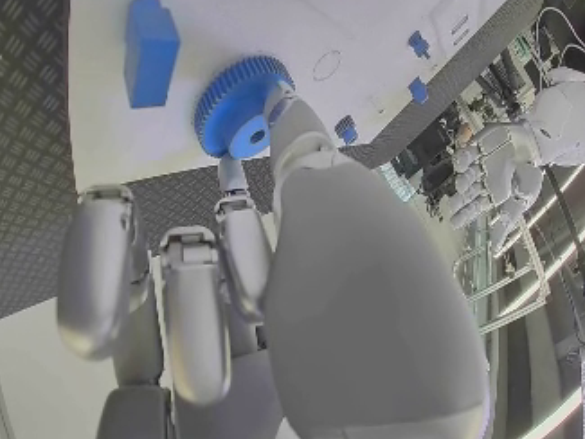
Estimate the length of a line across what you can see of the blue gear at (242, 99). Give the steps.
Physical size ≈ 5.0 cm
Edges: (219, 156), (260, 57)
Apparent size = √((260 - 219)² + (156 - 57)²) = 107 px
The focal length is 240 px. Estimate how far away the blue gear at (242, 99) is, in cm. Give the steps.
Distance = focal length · physical size / apparent size = 240 · 5.0 / 107 = 11.2 cm
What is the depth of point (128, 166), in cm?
11.7
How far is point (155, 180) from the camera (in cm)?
15.0
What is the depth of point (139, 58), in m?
0.05
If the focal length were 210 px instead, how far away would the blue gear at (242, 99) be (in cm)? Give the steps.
Distance = focal length · physical size / apparent size = 210 · 5.0 / 107 = 9.8 cm
